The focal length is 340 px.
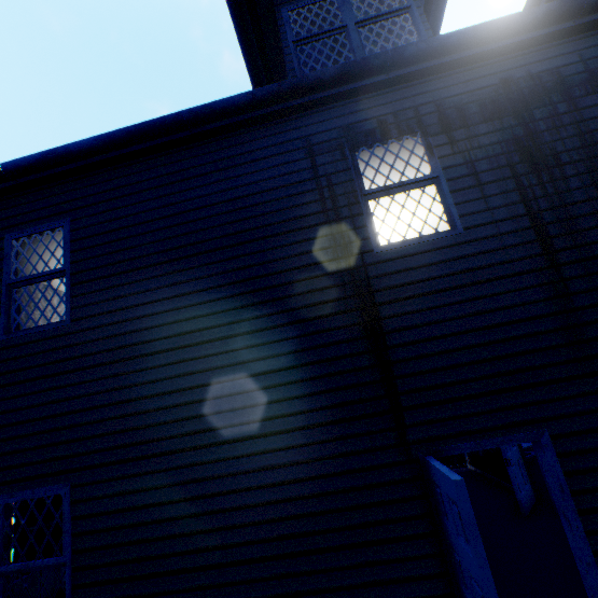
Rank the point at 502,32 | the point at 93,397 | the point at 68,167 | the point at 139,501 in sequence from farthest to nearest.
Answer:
the point at 68,167 > the point at 502,32 > the point at 93,397 > the point at 139,501

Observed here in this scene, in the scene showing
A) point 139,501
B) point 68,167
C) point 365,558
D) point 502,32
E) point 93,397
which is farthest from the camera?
point 68,167

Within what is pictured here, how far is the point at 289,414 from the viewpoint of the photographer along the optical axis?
3726mm

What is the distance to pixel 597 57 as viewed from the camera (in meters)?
4.48

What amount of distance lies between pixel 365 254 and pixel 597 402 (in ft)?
8.94

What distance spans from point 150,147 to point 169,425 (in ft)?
12.4

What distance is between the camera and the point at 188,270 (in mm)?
4415

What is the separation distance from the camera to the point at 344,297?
4026mm

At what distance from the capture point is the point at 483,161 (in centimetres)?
429

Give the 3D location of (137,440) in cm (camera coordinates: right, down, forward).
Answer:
(-187, 163, 387)

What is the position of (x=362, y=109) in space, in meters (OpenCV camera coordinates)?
(0.85, -2.52, 4.75)

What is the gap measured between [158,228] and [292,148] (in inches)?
82.7

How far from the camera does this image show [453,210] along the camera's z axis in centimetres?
414

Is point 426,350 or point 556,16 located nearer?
point 426,350

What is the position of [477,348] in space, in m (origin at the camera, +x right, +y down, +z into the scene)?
(1.89, 0.53, 3.66)

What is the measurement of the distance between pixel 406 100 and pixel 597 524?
5081mm

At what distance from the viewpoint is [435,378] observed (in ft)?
11.9

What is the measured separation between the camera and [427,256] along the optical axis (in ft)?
13.2

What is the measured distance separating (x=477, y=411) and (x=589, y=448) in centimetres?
101

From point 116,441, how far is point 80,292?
6.62 feet

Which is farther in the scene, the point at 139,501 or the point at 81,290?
the point at 81,290

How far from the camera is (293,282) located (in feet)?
13.7
